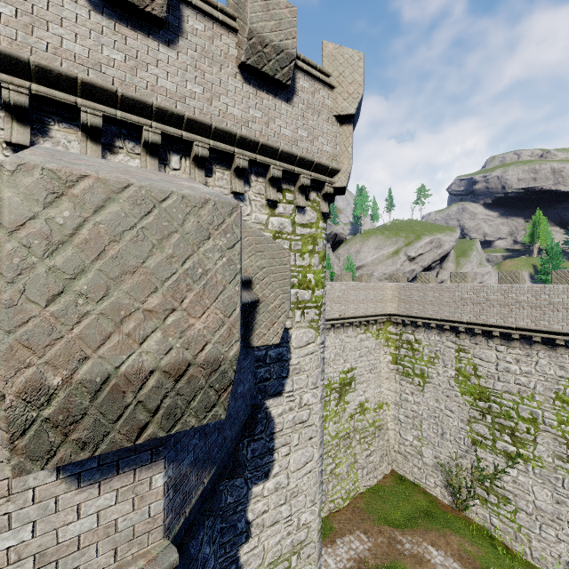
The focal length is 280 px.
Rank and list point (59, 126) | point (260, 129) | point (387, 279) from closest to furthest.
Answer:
point (59, 126) → point (260, 129) → point (387, 279)

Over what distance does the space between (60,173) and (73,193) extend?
111 mm

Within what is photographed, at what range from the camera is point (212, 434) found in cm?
364

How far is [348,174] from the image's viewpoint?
865 cm

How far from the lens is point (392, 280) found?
2881 cm

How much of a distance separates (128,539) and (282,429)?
6.12 meters

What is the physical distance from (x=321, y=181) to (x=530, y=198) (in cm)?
9585

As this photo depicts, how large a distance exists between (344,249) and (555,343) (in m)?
51.3

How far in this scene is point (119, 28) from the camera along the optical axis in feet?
17.3

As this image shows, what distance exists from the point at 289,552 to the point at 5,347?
33.7ft

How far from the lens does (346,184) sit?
8672mm

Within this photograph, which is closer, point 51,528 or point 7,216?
point 7,216

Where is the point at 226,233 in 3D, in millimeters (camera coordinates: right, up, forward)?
(-436, 383, 2131)

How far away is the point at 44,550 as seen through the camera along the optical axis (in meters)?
2.07

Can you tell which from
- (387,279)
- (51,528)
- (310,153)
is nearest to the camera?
(51,528)

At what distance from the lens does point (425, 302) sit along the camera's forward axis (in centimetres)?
2164

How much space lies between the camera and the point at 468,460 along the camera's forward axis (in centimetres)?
1959

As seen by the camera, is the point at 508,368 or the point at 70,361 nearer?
the point at 70,361

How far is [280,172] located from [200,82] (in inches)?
102

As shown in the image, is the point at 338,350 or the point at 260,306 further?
the point at 338,350

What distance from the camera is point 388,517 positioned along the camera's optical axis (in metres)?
18.9

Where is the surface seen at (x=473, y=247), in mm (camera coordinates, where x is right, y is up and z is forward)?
(47896, 9354, 72125)

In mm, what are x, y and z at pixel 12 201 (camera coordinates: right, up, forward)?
(-1383, 422, 1444)
